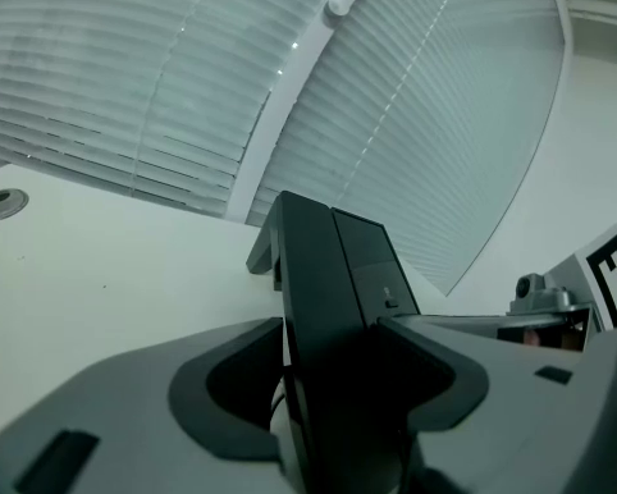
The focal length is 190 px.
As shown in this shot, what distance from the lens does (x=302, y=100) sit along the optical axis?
228mm

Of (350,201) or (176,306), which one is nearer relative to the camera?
(176,306)

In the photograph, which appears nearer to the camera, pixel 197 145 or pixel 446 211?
pixel 197 145

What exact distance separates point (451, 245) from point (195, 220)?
2.516 feet

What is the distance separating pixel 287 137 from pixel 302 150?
0.031 m

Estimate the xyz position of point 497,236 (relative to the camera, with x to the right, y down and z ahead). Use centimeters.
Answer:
(90.3, -3.1, 67.8)

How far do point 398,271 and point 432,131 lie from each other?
35.3 centimetres

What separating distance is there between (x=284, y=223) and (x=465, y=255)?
0.928 meters

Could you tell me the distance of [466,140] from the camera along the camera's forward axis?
349mm

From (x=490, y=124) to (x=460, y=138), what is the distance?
0.164 metres

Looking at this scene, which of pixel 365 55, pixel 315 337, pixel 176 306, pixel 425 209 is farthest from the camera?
pixel 425 209

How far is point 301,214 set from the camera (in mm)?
120

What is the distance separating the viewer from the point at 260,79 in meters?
0.198

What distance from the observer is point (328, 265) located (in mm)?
112

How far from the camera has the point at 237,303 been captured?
182mm

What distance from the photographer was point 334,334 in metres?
0.096

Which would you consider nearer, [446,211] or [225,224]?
[225,224]

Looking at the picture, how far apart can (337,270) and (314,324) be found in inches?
1.34

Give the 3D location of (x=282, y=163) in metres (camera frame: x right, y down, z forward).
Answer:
(-0.042, -0.126, 0.276)

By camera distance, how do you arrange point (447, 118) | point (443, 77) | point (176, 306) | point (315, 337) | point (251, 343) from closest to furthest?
1. point (251, 343)
2. point (315, 337)
3. point (176, 306)
4. point (443, 77)
5. point (447, 118)

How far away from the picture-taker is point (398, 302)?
0.441 feet

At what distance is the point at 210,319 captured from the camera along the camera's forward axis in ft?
0.522

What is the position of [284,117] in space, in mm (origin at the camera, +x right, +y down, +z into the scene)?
(-35, -170, 222)
